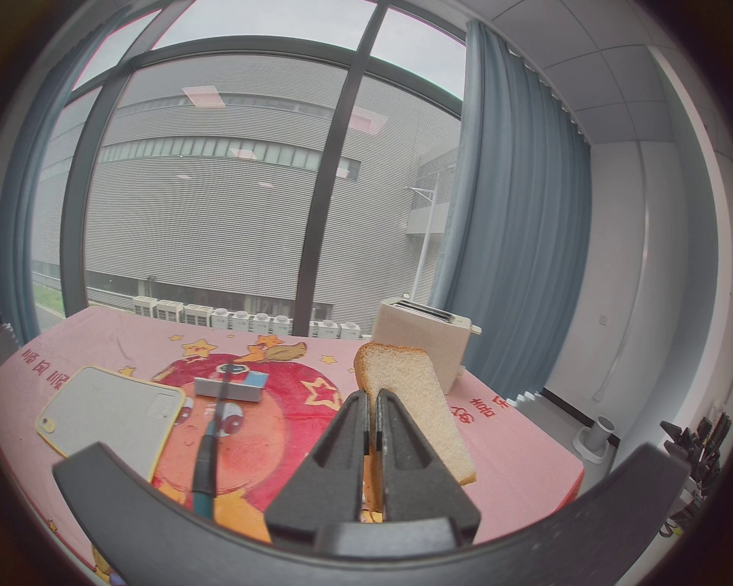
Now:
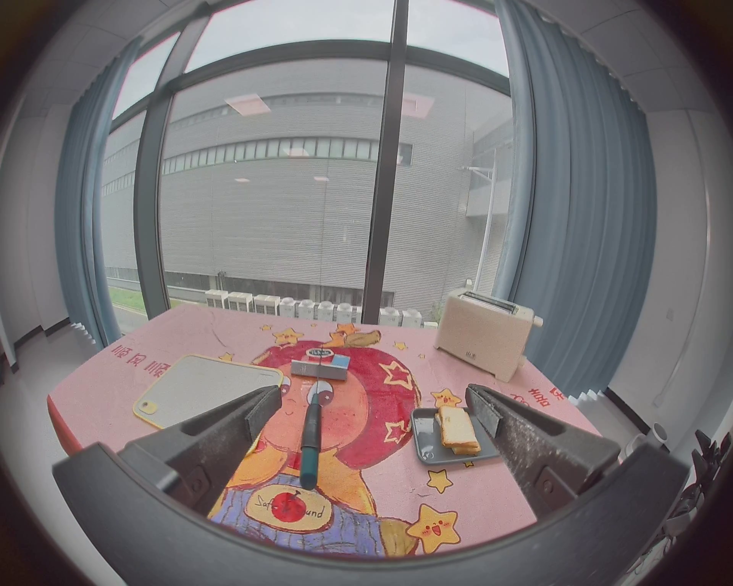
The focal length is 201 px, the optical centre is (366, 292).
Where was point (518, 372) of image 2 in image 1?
[458, 382]
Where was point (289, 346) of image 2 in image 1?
[199, 360]
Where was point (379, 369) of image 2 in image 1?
[301, 387]
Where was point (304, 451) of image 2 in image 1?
[194, 496]
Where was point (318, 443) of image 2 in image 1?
[213, 486]
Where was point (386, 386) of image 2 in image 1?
[309, 407]
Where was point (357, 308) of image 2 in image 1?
[292, 320]
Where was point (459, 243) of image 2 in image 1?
[395, 254]
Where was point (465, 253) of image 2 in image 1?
[400, 265]
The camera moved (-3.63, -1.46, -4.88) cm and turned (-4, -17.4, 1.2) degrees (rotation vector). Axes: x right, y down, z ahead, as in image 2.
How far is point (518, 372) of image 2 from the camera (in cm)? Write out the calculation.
In image 1: (458, 382)
Lens distortion: too large to triangulate
Depth by eye ≈ 43.3 cm
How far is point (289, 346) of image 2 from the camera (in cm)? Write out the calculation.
In image 1: (199, 360)
Lens distortion: too large to triangulate
Depth by eye ≈ 47.8 cm
